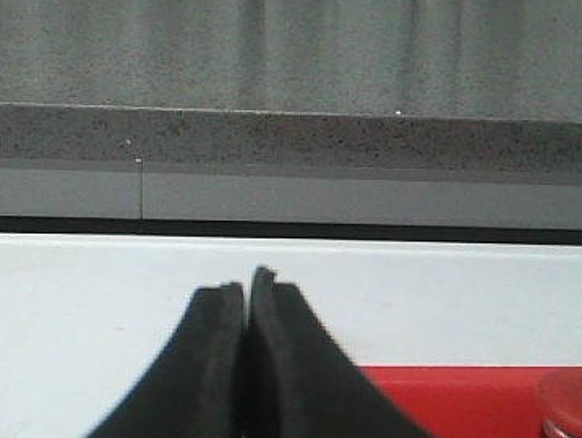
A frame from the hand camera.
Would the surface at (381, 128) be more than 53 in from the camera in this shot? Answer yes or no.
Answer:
no
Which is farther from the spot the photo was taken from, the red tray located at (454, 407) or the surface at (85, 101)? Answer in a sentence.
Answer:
I think the surface at (85, 101).
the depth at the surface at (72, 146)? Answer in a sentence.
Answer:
The camera is 21.0 in from the surface at (72, 146).
